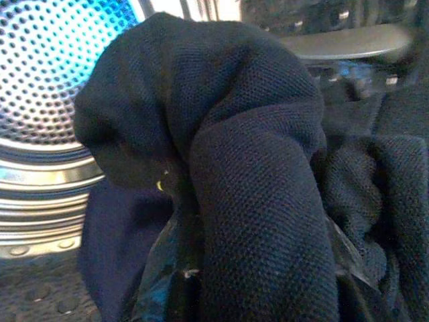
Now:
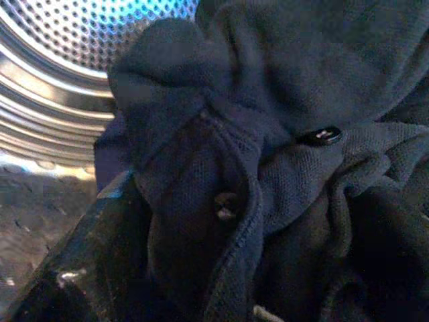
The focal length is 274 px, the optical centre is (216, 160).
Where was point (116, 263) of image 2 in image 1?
on the gripper
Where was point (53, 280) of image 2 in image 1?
on the gripper
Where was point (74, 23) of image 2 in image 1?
[34, 118]
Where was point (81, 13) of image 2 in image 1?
[36, 107]
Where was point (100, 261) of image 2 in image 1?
on the gripper
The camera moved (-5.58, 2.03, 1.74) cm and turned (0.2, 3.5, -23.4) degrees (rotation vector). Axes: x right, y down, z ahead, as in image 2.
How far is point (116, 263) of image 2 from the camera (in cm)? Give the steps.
Match in image 1: it moves with the camera, so can't triangulate
Depth by eye: about 6.4 cm
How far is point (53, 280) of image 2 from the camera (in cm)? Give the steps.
Match in image 1: it moves with the camera, so can't triangulate
Depth by eye: about 5.1 cm
